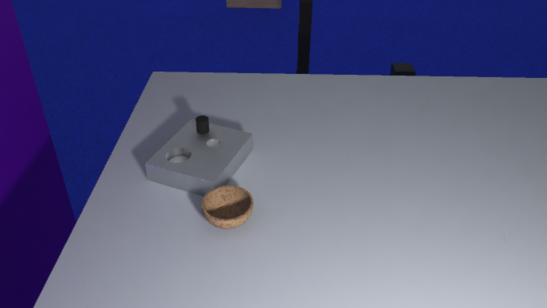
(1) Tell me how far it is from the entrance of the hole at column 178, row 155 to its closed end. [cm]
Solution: About 1.7 cm.
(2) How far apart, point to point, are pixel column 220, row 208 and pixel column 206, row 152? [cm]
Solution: About 11.0 cm.
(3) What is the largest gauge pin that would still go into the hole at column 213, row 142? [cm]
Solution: About 2.4 cm.
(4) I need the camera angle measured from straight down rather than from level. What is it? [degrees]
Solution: About 54 deg.
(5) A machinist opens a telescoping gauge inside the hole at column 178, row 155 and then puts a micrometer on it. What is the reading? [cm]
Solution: About 4.1 cm.
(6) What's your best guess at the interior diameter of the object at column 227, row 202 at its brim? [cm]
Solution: About 6.9 cm.
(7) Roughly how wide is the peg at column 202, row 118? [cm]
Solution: About 2.2 cm.
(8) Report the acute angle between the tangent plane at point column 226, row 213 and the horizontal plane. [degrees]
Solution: About 0 deg.
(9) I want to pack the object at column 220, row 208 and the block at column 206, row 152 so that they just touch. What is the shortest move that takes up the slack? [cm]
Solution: About 0.7 cm.
